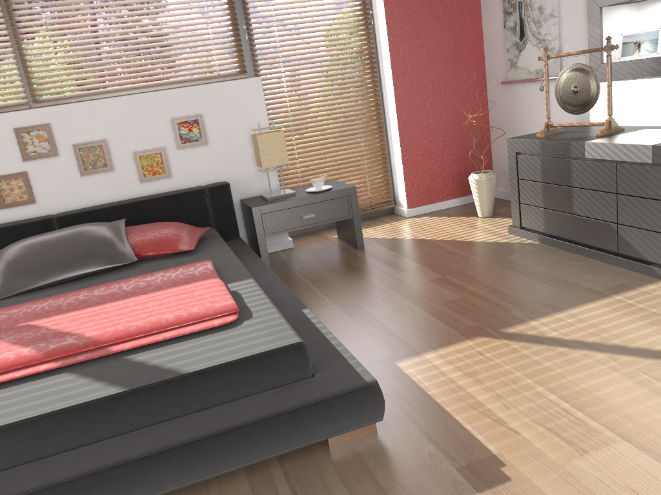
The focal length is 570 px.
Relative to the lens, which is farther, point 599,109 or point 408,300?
point 599,109

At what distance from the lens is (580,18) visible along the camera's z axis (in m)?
3.46

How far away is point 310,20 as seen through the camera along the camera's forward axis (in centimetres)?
413

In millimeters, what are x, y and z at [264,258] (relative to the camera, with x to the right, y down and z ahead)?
(-415, 67, 3628)

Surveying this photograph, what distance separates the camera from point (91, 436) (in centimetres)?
163

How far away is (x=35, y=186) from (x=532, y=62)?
3.34m

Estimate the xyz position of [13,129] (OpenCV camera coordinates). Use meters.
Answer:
(-1.89, -0.71, 3.42)

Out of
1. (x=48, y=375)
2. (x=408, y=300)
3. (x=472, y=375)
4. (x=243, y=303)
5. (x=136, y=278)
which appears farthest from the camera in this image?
(x=408, y=300)

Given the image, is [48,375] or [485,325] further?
[485,325]

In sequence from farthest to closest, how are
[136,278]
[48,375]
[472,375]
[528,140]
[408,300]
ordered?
[528,140] → [408,300] → [136,278] → [472,375] → [48,375]

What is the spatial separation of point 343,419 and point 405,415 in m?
0.26

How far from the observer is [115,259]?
297 centimetres

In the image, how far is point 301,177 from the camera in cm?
433

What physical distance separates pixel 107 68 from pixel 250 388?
284cm

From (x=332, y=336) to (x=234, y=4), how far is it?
2.83 metres

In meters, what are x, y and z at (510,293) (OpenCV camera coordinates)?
(0.85, 0.22, 2.71)

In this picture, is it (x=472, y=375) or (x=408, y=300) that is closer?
(x=472, y=375)

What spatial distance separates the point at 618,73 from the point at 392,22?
5.30 feet

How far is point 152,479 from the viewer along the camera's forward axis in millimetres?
1549

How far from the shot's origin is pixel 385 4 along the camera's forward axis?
13.4 feet

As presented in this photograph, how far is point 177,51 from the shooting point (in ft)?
12.8

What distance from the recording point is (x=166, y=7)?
386cm

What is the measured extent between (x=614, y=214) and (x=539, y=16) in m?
1.65
